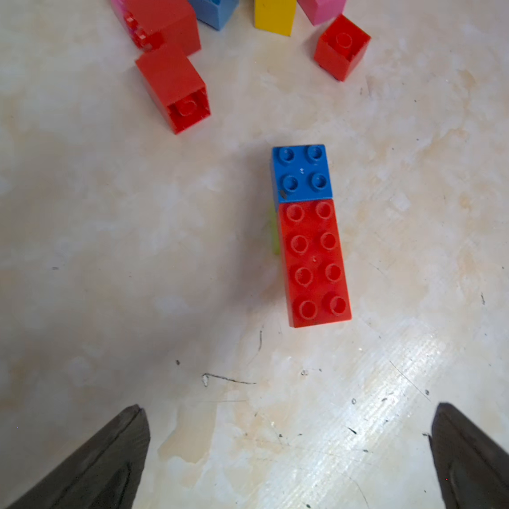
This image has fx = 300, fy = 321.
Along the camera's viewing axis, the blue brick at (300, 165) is 6.8 inches out.
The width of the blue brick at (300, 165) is 1.3 inches.
